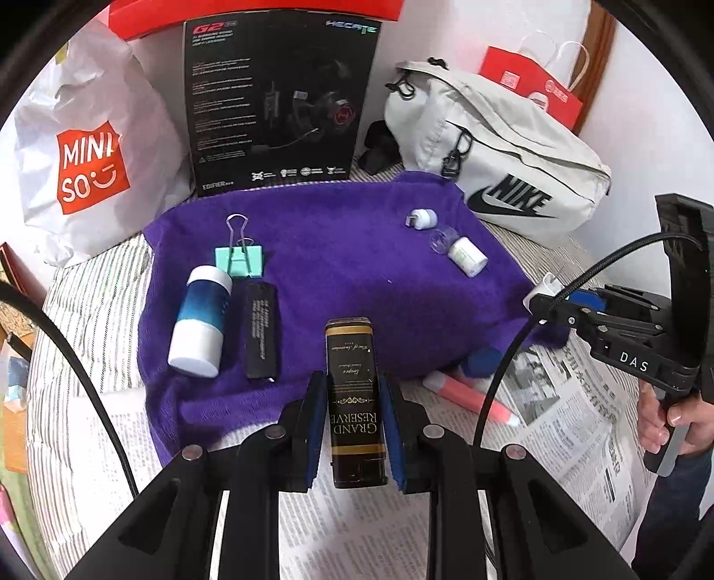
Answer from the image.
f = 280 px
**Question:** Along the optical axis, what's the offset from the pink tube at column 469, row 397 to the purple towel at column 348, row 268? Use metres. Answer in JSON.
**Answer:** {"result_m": 0.066}

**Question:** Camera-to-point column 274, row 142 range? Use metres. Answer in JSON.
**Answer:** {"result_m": 0.271}

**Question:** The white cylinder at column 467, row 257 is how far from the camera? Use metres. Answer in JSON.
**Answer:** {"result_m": 0.251}

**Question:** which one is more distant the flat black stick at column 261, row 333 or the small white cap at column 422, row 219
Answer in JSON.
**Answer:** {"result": "small white cap"}

